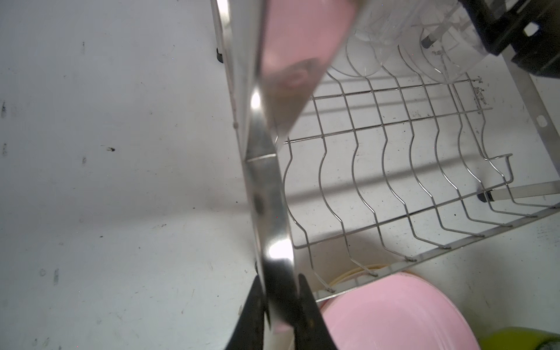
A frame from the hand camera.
Looking at this frame, should the TCP go left to align with the dish rack seen at (x=393, y=173)?

No.

